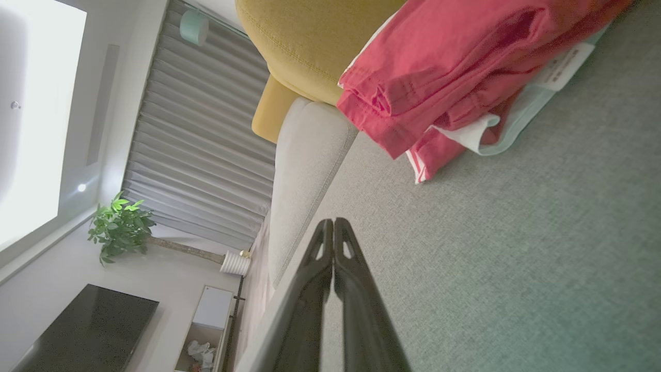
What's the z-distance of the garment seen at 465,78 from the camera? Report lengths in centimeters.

It's roughly 13.5 centimeters from the lens.

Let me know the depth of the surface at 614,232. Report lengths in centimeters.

It's 10.0 centimeters away.

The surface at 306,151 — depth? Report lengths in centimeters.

Close to 82.9 centimeters.

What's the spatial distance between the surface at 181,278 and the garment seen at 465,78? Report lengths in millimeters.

They're about 3804 millimeters apart.

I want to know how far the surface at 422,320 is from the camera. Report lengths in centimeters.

Somewhere near 16.5 centimeters.

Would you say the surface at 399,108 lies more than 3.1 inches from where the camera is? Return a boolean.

true

